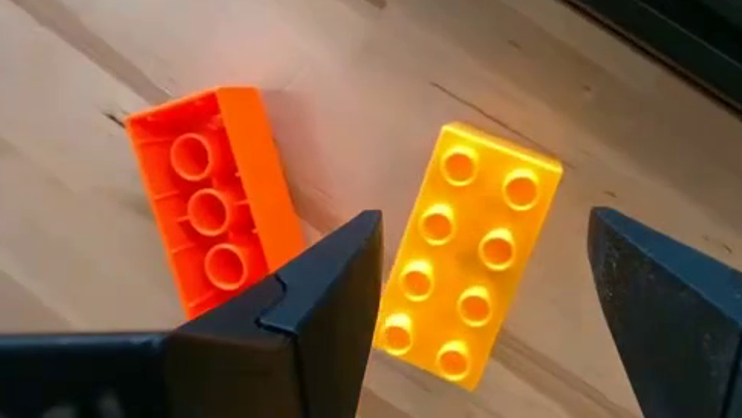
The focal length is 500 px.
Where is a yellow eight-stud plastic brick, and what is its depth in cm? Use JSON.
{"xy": [465, 248], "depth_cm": 12.7}
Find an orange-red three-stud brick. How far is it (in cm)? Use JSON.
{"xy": [214, 204], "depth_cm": 13.9}
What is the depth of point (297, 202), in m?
0.157
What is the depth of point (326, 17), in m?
0.149
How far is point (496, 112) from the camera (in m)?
0.143
